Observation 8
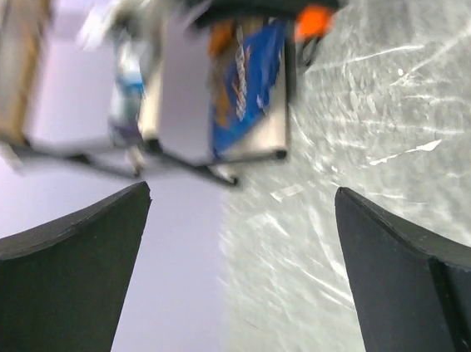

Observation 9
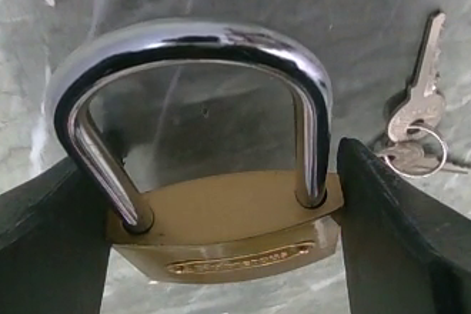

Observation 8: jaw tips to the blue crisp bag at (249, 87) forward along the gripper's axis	35.7 centimeters
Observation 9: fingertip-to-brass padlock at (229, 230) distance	2.7 centimeters
